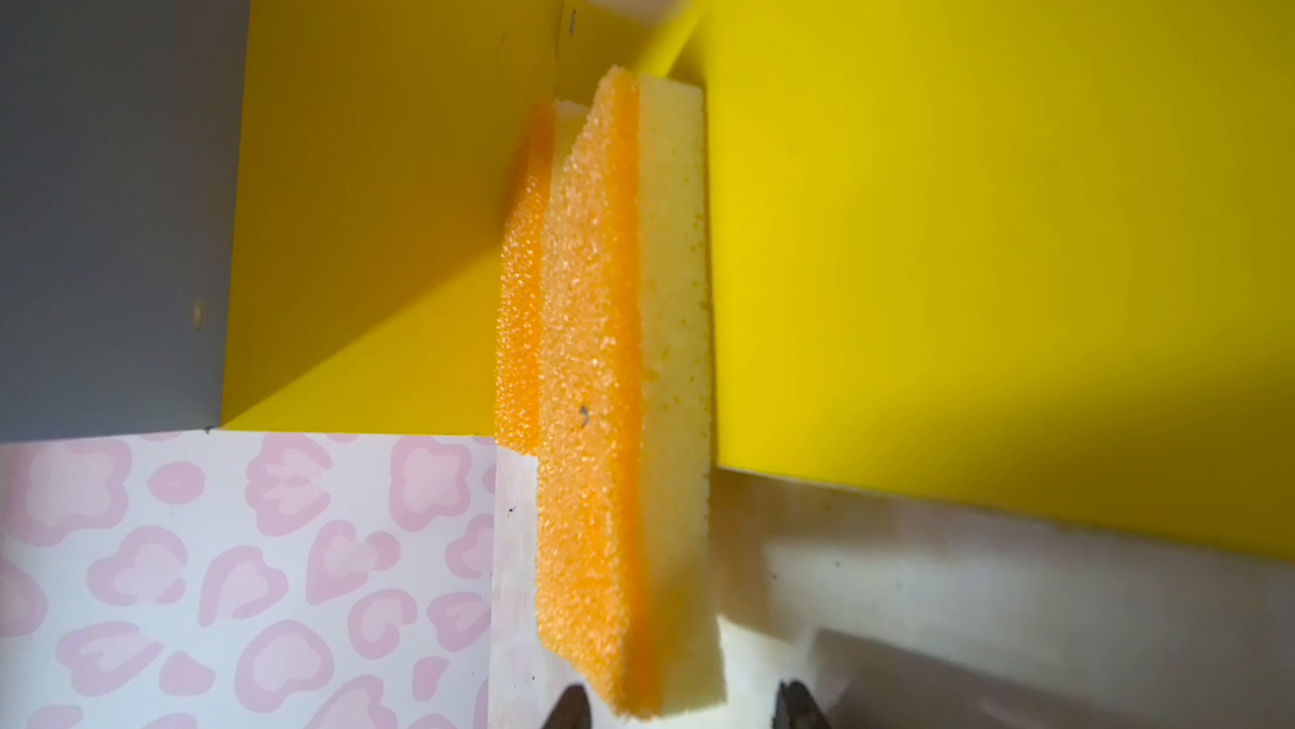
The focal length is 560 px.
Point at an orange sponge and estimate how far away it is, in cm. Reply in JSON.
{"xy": [626, 373], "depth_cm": 10.3}
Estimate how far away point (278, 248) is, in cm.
21.8
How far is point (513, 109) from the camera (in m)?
0.259
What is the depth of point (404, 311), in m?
0.237
